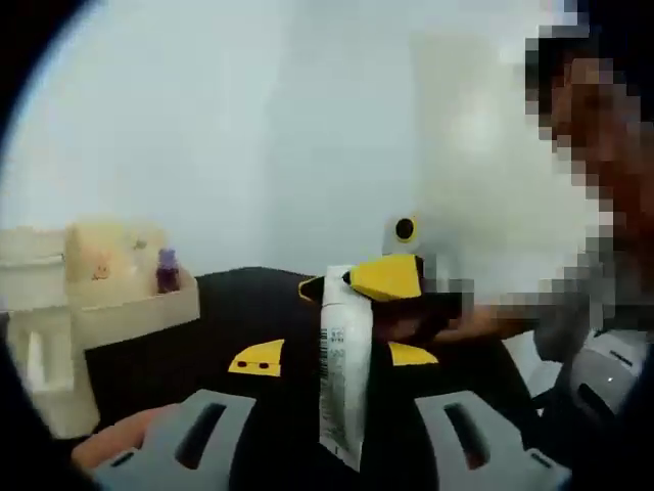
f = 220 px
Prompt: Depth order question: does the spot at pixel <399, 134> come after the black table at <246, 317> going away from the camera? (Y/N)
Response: Y

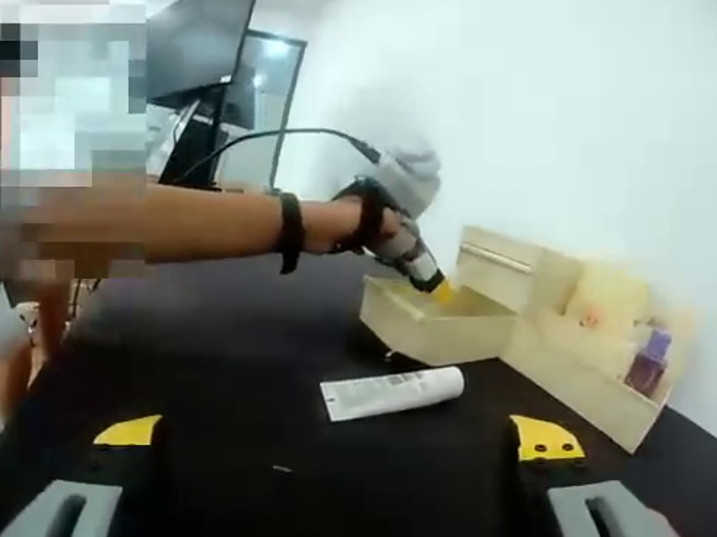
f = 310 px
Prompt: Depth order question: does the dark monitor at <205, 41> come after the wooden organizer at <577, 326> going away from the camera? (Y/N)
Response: Y

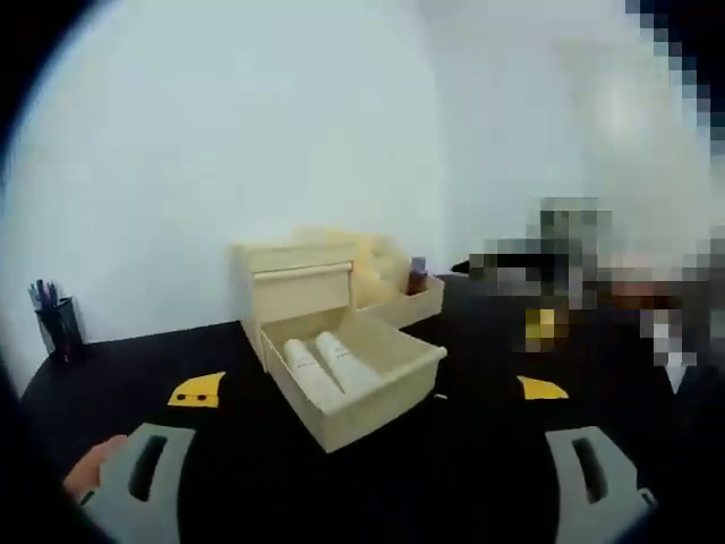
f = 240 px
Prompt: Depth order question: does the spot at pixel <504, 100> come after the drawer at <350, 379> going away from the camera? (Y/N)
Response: Y

